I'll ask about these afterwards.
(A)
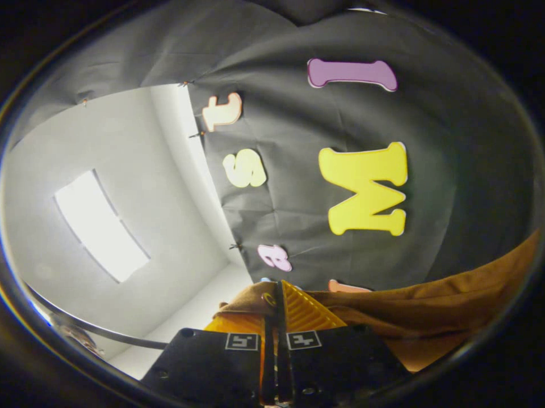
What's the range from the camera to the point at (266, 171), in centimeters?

around 73.4 cm

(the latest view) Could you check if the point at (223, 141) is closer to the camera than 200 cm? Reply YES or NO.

YES

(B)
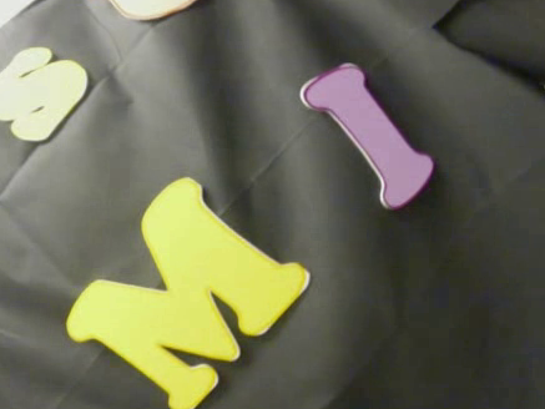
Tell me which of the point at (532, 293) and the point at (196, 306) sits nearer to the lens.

the point at (196, 306)

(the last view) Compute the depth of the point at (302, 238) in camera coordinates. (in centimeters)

around 63.2 cm

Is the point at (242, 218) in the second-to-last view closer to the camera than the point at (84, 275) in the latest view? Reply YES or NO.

NO

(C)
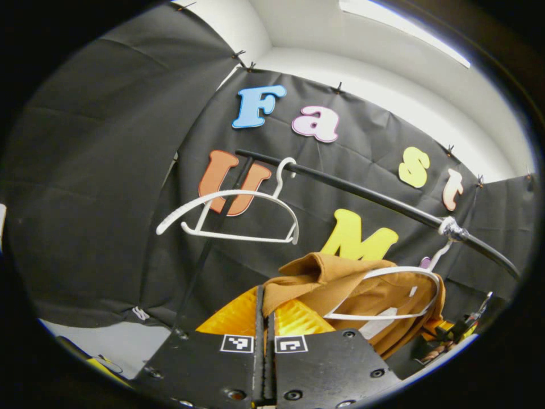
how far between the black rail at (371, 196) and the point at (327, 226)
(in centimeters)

around 48.8 cm

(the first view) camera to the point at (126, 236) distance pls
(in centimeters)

around 133.2 cm

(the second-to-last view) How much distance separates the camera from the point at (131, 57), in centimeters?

around 68.6 cm

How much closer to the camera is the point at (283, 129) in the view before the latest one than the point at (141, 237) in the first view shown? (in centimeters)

85.4 cm

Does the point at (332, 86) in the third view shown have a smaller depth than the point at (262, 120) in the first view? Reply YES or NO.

NO

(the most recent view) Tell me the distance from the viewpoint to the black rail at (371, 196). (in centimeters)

around 23.4 cm

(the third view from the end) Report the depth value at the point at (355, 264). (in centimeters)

around 64.4 cm

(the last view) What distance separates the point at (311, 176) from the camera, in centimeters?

around 29.5 cm

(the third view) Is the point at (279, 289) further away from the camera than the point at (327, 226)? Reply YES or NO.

NO

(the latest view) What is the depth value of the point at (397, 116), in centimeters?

around 66.6 cm

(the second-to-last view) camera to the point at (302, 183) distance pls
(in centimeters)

around 65.3 cm

